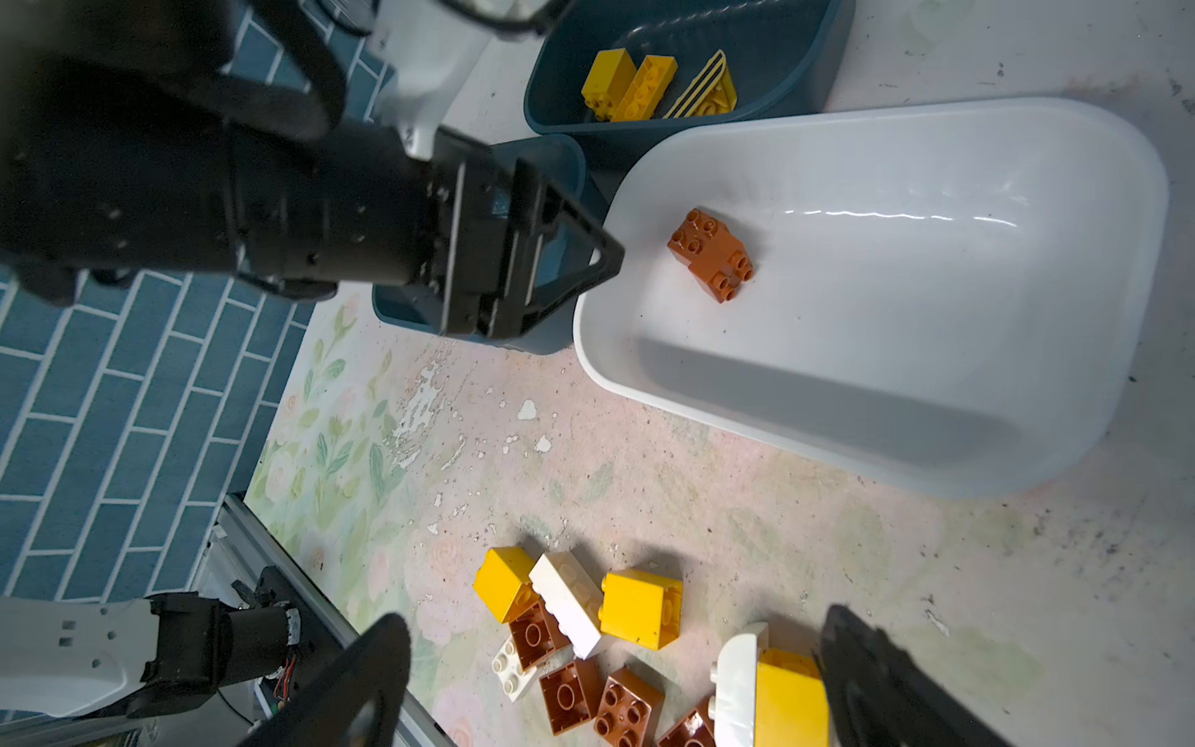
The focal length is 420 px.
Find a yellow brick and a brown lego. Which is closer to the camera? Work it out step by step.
Yellow brick: at (641, 608), depth: about 24.4 cm
Brown lego: at (703, 242), depth: about 28.6 cm
Compare the depths: 24.4 < 28.6
Closer to the camera: yellow brick
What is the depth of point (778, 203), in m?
0.28
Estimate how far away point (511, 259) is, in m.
0.16
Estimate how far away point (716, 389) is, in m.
0.28
